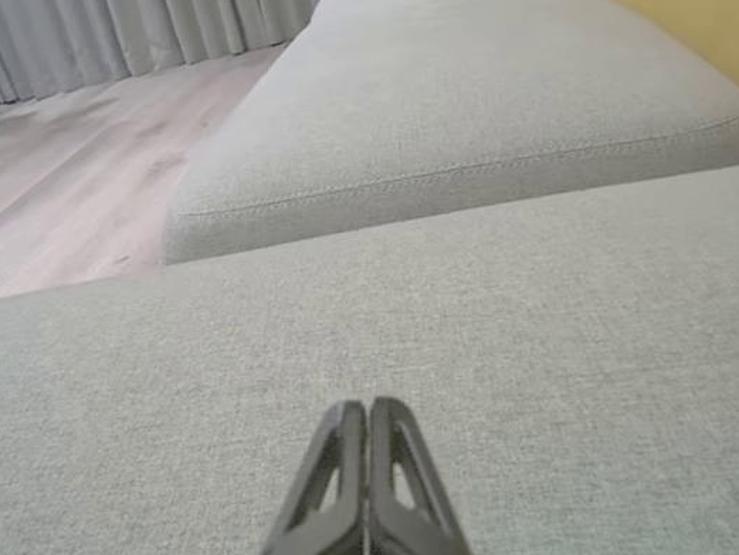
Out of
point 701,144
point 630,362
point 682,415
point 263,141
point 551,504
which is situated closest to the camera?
point 551,504

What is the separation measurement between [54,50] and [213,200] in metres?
3.504

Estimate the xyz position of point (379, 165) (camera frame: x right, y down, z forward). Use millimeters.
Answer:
(8, -95, 619)

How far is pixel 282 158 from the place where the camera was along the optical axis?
0.656m

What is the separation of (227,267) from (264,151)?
0.293 m

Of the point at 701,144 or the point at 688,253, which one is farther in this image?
the point at 701,144

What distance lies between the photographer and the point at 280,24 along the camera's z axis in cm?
357.2

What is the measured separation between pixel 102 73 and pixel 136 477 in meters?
3.848

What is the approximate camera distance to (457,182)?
598 millimetres

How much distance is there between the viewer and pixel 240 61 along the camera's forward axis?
3.356 meters

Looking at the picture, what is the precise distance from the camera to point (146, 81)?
3.471 meters

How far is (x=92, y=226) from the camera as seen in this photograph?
68.26 inches

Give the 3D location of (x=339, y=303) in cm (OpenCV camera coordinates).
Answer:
(-1.4, 1.2, 32.0)

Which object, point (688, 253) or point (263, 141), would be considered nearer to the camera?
point (688, 253)

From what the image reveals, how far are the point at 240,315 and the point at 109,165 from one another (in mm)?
2045

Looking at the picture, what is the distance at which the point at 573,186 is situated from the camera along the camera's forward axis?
0.588 metres

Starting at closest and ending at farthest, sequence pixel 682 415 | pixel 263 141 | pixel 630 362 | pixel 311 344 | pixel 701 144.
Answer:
pixel 682 415
pixel 630 362
pixel 311 344
pixel 701 144
pixel 263 141

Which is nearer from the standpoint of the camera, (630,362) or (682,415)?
(682,415)

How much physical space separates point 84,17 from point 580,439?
3.908m

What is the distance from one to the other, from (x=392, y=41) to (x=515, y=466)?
830 mm

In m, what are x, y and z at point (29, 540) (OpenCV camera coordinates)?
(-0.111, 0.085, 0.217)

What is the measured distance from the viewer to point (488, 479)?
20.4cm

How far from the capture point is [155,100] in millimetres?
2984
